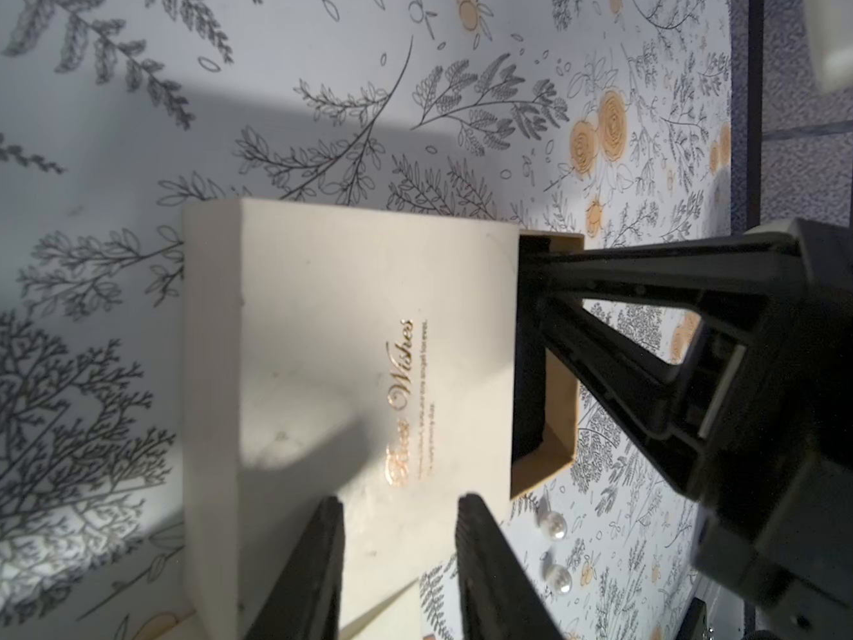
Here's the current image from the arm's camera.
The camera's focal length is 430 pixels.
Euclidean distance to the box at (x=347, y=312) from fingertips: 42mm.
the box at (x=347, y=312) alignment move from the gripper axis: Left by 9mm; up by 37mm.
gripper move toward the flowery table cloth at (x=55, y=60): Left by 69mm; up by 84mm; forward by 35mm.
